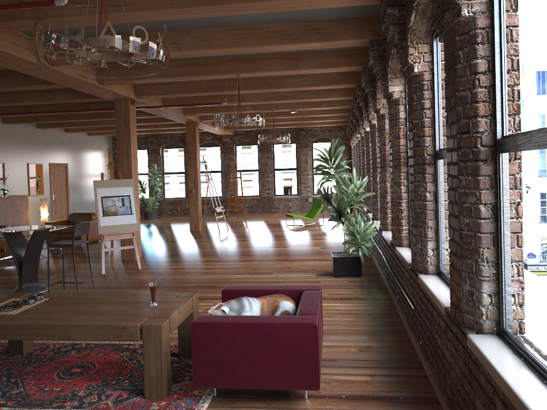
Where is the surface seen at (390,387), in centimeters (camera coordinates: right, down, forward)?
(86, 149, 345)

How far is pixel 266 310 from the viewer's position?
3681 millimetres

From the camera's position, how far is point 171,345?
4.40 meters

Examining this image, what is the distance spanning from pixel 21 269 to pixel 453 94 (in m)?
6.33

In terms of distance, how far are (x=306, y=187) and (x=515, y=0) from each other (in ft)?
51.2

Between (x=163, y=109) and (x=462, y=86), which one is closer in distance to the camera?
(x=462, y=86)

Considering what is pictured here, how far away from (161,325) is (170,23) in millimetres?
3666

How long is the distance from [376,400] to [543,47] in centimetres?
247

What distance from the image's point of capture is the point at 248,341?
3.16 metres

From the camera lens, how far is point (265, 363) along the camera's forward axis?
314cm

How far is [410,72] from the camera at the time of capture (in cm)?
418

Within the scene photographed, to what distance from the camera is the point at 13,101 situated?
929 centimetres

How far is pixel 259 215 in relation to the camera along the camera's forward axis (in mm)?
17857

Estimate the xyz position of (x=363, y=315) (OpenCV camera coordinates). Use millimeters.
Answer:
(983, 1449, 5168)

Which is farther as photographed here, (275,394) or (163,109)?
(163,109)

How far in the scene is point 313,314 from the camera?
10.8 feet

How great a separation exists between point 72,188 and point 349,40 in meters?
12.9

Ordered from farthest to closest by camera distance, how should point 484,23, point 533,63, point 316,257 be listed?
point 316,257 → point 484,23 → point 533,63

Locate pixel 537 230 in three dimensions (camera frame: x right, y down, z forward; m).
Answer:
(1.14, 0.21, 2.05)

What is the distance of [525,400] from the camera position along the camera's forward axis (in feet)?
5.98

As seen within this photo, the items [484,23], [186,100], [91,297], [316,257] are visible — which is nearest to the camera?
[484,23]

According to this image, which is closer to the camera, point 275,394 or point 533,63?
point 533,63

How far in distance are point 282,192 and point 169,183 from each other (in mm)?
4488
